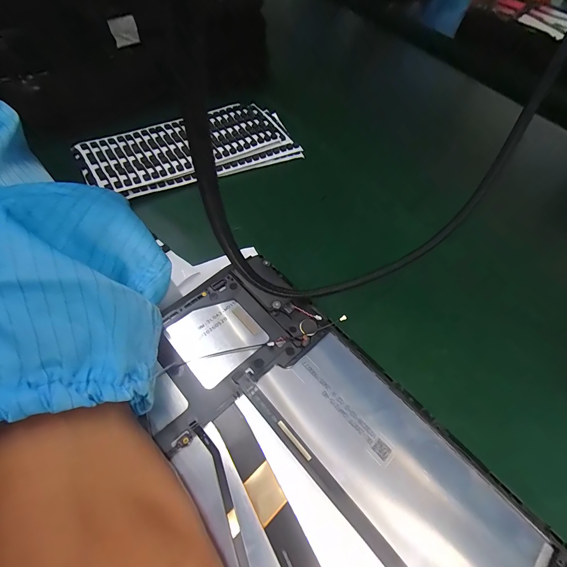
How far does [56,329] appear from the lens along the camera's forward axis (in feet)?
0.358

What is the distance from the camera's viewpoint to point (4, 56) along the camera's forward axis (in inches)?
7.60

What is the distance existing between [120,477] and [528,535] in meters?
0.168

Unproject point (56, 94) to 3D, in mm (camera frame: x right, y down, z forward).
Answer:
(-175, -146, 241)

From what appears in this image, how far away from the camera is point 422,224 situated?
30.34 inches

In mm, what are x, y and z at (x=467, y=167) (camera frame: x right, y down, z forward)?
(419, -263, 709)

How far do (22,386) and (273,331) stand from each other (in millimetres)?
106

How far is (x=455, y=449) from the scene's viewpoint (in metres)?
0.149

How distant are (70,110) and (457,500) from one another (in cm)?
37.7

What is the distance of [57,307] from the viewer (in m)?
0.110

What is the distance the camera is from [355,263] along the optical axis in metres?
0.763

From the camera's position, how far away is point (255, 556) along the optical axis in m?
0.123

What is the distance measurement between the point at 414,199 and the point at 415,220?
57mm

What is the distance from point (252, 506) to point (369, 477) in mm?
53

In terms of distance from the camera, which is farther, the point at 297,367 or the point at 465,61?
the point at 465,61

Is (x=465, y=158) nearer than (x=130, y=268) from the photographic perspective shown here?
No

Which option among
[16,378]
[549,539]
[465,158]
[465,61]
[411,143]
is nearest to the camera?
[16,378]

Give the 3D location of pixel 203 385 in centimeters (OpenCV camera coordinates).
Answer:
(-4.0, 5.0, 15.4)

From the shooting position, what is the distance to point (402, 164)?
658 mm

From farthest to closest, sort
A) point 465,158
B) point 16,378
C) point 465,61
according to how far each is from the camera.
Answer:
point 465,158 > point 465,61 > point 16,378

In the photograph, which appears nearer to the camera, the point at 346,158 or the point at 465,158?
the point at 346,158

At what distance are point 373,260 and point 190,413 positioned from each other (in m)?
0.695

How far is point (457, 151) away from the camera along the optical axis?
680mm
